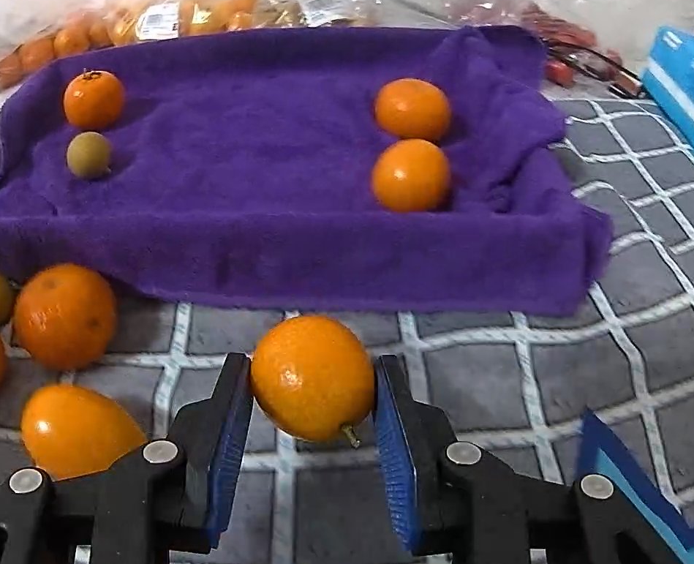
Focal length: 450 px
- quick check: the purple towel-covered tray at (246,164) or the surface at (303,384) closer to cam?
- the surface at (303,384)
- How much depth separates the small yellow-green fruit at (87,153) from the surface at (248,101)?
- approx. 2.5 inches
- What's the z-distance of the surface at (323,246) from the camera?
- approx. 5.9 inches
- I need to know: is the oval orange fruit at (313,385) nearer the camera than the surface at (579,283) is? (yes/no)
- yes
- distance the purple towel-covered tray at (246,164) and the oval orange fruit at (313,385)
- approx. 5.9 inches
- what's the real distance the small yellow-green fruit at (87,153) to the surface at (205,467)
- approx. 7.8 inches
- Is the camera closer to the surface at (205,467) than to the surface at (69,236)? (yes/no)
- yes
